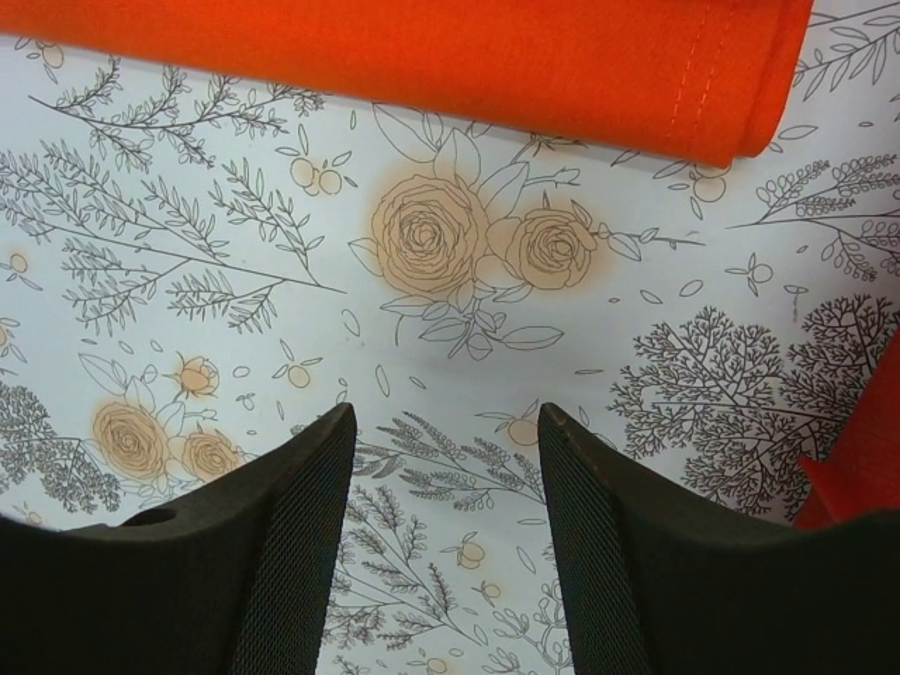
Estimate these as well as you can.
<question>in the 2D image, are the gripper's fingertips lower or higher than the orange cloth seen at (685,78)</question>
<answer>lower</answer>
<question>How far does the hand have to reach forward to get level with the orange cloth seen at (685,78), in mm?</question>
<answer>60 mm</answer>
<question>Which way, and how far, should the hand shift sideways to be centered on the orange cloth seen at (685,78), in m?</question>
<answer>0.061 m to the right</answer>
